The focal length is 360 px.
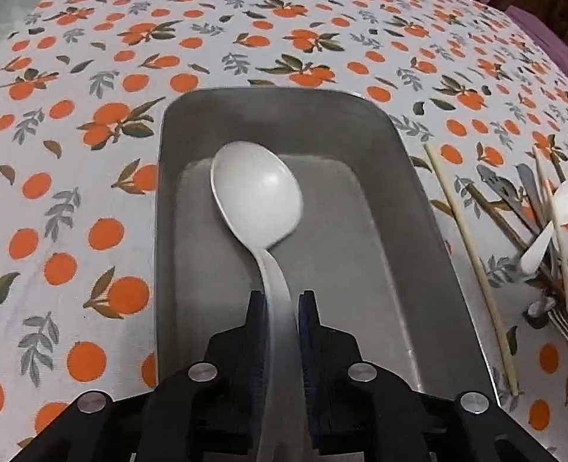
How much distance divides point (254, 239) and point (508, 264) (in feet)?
0.581

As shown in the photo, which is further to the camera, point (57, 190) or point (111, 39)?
point (111, 39)

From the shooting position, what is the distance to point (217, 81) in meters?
0.267

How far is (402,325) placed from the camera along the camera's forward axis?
18.5 cm

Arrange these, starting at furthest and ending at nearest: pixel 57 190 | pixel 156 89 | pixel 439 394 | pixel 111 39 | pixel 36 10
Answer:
1. pixel 36 10
2. pixel 111 39
3. pixel 156 89
4. pixel 57 190
5. pixel 439 394

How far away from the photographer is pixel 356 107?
199mm

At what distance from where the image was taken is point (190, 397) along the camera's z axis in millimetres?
70

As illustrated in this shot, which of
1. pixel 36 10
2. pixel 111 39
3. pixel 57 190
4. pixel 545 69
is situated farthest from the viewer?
pixel 545 69

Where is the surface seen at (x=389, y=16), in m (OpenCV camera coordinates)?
(0.140, -0.281, 0.404)

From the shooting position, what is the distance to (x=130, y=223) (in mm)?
192

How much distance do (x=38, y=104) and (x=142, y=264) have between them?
0.578 ft

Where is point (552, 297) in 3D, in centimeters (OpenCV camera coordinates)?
(19.6, 5.1, 20.9)

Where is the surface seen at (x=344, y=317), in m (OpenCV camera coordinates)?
(0.031, 0.045, 0.182)

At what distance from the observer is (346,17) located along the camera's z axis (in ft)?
1.224

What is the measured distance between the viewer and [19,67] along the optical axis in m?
0.252

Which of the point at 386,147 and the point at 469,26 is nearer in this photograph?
the point at 386,147

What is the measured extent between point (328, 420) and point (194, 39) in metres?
0.331

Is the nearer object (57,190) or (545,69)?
(57,190)

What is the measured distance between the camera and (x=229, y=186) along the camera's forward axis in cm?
18.8

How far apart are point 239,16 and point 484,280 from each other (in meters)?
0.341

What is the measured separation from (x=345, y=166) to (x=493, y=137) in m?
0.176

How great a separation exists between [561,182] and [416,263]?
0.802 feet

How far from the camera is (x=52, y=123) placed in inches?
8.71
